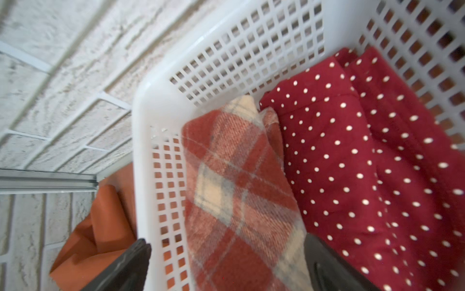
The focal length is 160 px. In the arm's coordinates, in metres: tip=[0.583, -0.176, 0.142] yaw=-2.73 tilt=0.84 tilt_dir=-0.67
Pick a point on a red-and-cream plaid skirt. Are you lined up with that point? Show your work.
Red-and-cream plaid skirt: pixel (234, 196)
Going straight down, the gripper lands at: (252, 229)
Offset right in the image ≈ -0.016 m
Offset up in the image ≈ 0.022 m
Image right, in the arm's axes = (cos(yaw), sin(yaw)) = (cos(-2.73), sin(-2.73)) = (-0.916, -0.400)
Image up, in the arm's axes = (-sin(yaw), cos(yaw)) = (0.400, -0.916)
Move = offset right · image right + offset up · image up = -0.016 · (-0.916, -0.400) + 0.022 · (0.400, -0.916) = (0.023, -0.014) m
Target = tip + move = (0.583, -0.176) + (0.023, -0.014) = (0.606, -0.190) m
Length of the move = √(0.023² + (-0.014)²) = 0.027 m
Lined up (within 0.02 m)? 0.027 ≥ 0.02, so no
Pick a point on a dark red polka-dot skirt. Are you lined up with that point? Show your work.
Dark red polka-dot skirt: pixel (352, 164)
Going straight down, the gripper lands at: (252, 229)
Offset right in the image ≈ 0.076 m
Offset up in the image ≈ 0.046 m
Image right, in the arm's axes = (cos(yaw), sin(yaw)) = (cos(-2.73), sin(-2.73)) = (-0.916, -0.400)
Image up, in the arm's axes = (-sin(yaw), cos(yaw)) = (0.400, -0.916)
Move = offset right · image right + offset up · image up = 0.076 · (-0.916, -0.400) + 0.046 · (0.400, -0.916) = (-0.051, -0.073) m
Target = tip + move = (0.583, -0.176) + (-0.051, -0.073) = (0.532, -0.249) m
Length of the move = √((-0.051)² + (-0.073)²) = 0.089 m
Lined up (within 0.02 m)? 0.089 ≥ 0.02, so no
